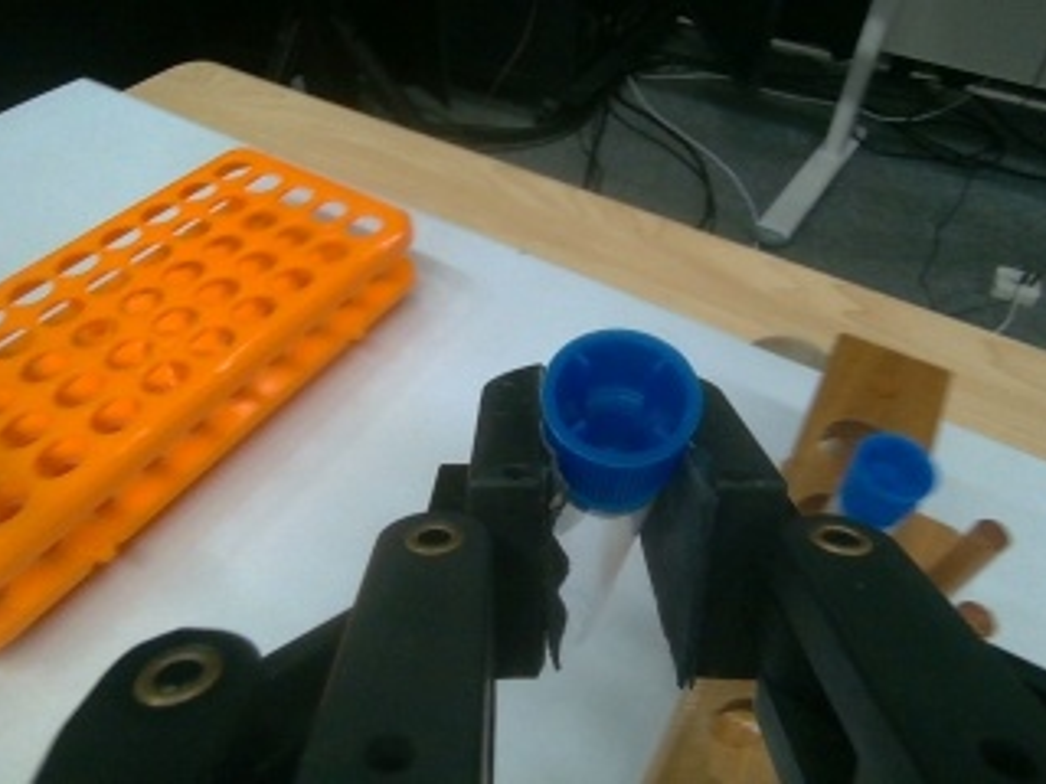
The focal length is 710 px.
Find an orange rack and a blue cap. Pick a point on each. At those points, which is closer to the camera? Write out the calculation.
Orange rack: at (57, 403), depth ~ 26.0 cm
Blue cap: at (619, 390), depth ~ 8.9 cm
Compare the depths: 8.9 < 26.0
Answer: blue cap
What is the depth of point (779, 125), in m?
1.709
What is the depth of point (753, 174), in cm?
157.6
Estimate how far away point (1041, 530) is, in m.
0.275
